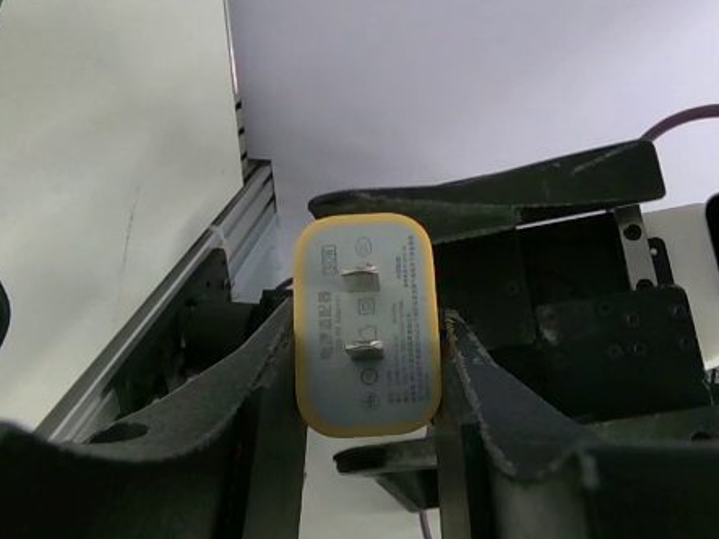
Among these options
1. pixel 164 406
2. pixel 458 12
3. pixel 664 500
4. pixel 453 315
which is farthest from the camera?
pixel 458 12

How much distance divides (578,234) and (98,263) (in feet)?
1.063

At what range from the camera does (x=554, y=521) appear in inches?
1.23

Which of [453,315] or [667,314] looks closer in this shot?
[453,315]

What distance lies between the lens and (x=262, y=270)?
0.772 m

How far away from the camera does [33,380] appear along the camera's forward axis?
0.372 meters

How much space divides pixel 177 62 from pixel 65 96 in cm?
15.7

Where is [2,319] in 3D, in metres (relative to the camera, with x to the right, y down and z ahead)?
(-0.177, 0.024, 0.327)

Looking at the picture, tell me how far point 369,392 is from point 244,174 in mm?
674

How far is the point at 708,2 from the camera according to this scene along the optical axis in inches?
23.80

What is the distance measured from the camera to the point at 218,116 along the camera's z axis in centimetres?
61.5

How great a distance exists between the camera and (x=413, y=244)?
0.405 ft

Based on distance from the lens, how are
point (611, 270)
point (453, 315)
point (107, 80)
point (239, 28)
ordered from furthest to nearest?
1. point (239, 28)
2. point (107, 80)
3. point (611, 270)
4. point (453, 315)

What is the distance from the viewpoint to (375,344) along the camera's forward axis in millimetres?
119

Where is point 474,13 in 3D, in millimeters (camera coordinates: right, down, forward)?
(121, -269, 650)

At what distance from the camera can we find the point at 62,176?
15.08 inches

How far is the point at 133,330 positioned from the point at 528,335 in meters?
0.345

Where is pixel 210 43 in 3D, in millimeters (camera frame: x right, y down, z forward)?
(-136, -207, 581)

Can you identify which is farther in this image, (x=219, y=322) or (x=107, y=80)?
(x=219, y=322)

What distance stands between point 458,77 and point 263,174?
0.826 ft

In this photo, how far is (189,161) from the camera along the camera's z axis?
1.822 ft

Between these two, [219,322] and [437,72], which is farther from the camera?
[437,72]

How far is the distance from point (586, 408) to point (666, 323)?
0.125 ft
